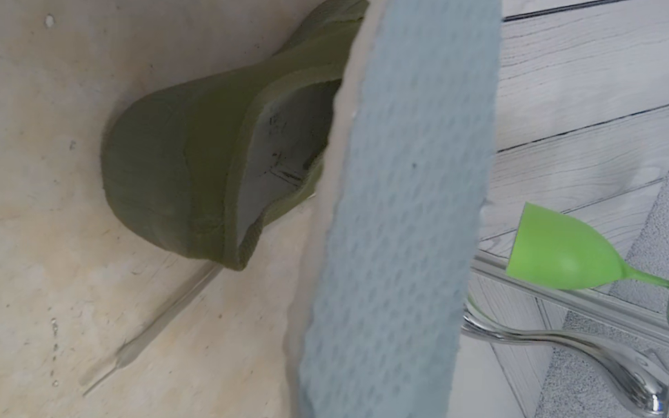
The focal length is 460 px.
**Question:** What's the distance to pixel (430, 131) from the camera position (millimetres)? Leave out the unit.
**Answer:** 115

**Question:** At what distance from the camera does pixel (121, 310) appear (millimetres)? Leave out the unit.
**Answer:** 236

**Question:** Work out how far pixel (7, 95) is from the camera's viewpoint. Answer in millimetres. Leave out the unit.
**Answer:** 153

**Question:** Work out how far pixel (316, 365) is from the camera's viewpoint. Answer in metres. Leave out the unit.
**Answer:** 0.09

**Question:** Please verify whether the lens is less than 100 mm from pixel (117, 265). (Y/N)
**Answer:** N

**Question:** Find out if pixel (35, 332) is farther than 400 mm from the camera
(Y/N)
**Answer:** N

